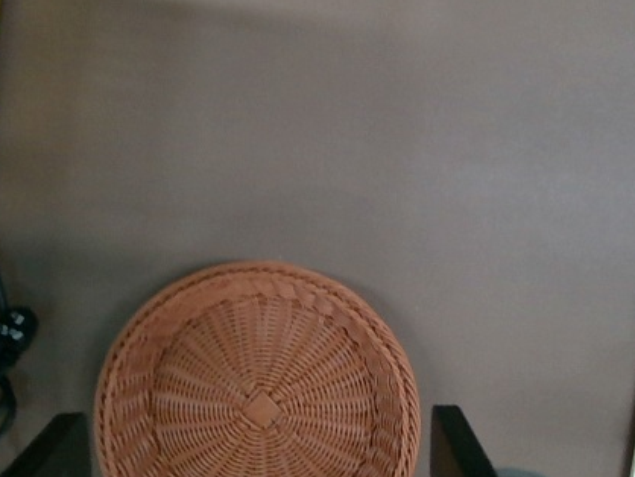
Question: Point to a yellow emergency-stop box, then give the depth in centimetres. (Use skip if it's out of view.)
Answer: skip

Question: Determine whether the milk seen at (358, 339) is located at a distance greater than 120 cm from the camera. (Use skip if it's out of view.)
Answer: skip

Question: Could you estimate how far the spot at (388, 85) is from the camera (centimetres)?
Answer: 56.4 cm

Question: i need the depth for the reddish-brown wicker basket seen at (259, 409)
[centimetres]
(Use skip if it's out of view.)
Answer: 57.7 cm

